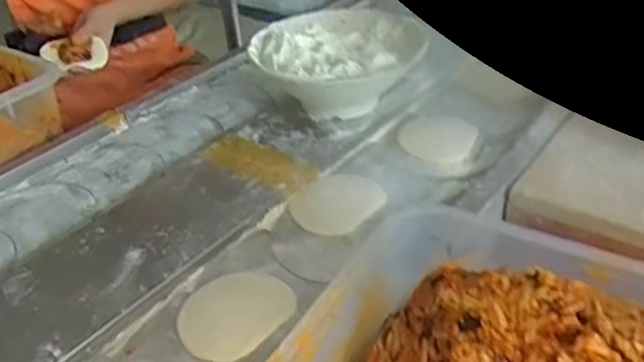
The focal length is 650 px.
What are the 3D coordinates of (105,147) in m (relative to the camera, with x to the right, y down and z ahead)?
(-0.275, -0.043, 0.821)

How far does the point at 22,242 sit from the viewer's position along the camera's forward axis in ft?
2.176

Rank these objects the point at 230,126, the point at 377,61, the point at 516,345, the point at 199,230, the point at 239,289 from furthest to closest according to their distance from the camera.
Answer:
the point at 230,126 → the point at 377,61 → the point at 199,230 → the point at 239,289 → the point at 516,345

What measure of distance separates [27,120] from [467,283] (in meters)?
0.598

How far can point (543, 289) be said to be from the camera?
0.386 meters

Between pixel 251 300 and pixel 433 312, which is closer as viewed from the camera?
pixel 433 312

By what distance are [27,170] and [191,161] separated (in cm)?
20.6

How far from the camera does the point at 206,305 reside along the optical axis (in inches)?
22.79

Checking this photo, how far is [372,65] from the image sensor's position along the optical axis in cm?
73.1

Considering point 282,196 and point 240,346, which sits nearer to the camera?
point 240,346

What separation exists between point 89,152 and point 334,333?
1.587 feet

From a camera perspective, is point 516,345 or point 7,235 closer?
point 516,345

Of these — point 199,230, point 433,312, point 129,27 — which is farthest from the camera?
point 129,27

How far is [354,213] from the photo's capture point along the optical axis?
0.663 metres

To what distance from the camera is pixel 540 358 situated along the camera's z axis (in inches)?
14.96

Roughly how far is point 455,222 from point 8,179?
0.528 metres

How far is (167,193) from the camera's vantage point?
0.696 metres

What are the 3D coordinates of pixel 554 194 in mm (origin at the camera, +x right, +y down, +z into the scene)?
(243, 14, 677)

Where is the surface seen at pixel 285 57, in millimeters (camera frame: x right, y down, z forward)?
(-44, -150, 784)

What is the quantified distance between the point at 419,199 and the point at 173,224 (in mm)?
254

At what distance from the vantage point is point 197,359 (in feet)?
1.745

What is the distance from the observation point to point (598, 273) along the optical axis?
0.477 metres

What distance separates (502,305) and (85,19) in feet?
2.793
